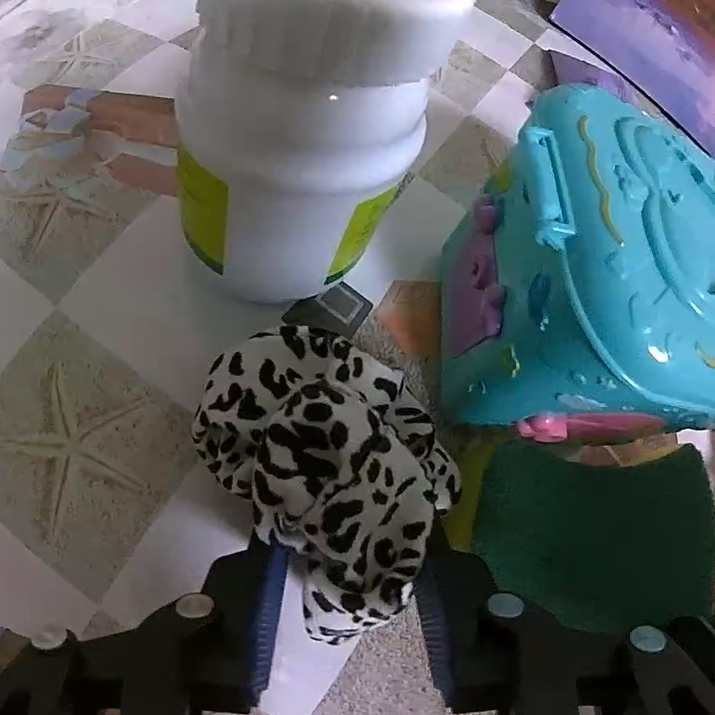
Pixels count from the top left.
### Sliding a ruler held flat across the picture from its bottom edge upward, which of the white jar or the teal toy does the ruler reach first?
the teal toy

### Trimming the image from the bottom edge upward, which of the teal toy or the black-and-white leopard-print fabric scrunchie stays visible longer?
the teal toy

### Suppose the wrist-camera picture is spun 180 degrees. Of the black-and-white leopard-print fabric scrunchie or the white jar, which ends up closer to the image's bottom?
the white jar

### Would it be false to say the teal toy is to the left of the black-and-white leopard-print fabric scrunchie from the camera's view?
yes

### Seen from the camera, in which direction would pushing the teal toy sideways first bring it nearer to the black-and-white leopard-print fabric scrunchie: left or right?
left

